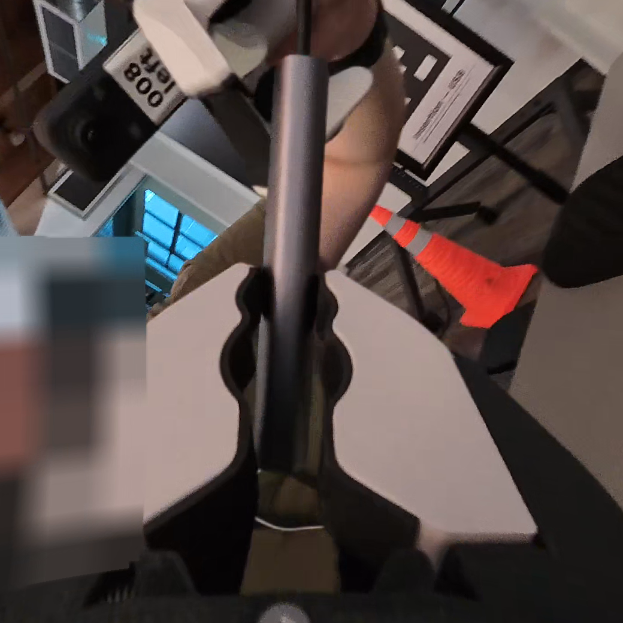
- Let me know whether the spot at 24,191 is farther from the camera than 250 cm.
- yes
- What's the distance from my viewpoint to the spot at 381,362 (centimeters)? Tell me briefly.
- The range from the camera to the spot at 381,362 is 9.4 cm.
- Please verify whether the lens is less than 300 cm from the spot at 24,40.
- no
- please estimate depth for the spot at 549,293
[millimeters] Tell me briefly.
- The camera is separated from the spot at 549,293 by 444 mm.
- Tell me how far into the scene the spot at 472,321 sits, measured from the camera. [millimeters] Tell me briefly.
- Along the camera's viewing axis, the spot at 472,321 is 2063 mm out.
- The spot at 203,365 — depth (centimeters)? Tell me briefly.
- The spot at 203,365 is at a depth of 9.2 cm.
